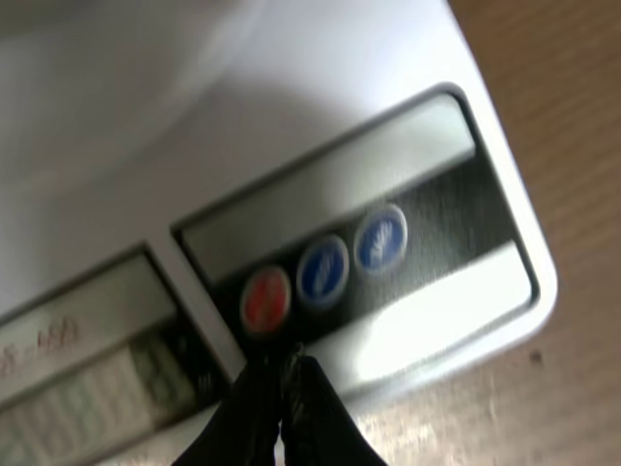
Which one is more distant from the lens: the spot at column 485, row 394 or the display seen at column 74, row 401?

spot at column 485, row 394

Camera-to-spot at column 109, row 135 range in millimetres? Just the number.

85

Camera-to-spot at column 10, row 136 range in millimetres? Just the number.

84

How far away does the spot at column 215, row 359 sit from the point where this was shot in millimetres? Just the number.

95

